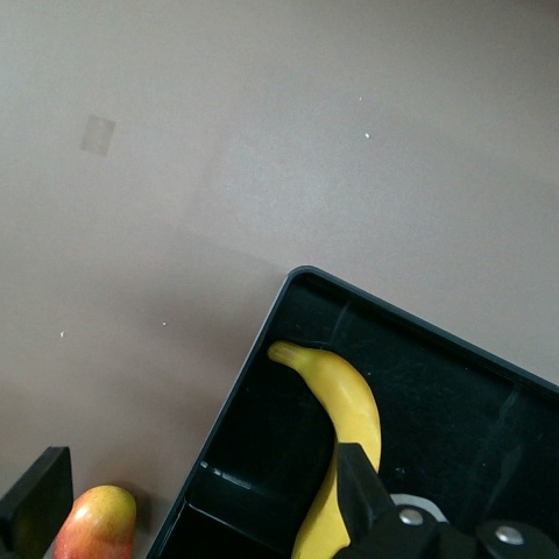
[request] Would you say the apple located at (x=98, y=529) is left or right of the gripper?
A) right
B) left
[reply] B
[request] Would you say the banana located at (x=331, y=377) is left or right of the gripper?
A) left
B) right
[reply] B
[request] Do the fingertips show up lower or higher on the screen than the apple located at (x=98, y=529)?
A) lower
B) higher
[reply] B
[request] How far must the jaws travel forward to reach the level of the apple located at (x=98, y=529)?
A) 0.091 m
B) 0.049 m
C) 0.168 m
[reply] C
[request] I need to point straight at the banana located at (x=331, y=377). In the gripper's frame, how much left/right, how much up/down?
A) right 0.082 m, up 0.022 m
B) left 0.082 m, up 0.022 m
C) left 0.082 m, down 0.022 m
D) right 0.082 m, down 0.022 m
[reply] D
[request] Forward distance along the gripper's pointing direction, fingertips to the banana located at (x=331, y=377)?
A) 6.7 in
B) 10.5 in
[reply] A
